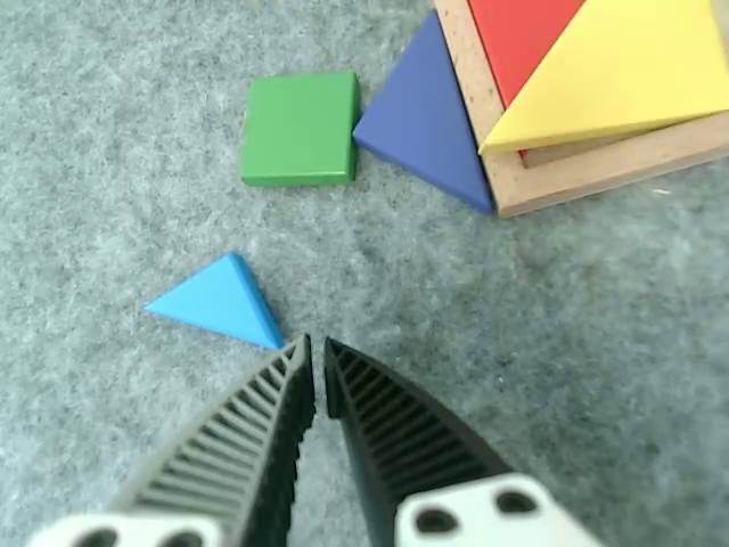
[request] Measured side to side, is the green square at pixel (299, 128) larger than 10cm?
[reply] no
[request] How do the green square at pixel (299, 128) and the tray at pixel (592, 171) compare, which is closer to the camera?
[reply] the tray
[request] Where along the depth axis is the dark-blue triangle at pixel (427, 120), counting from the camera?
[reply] about 16cm
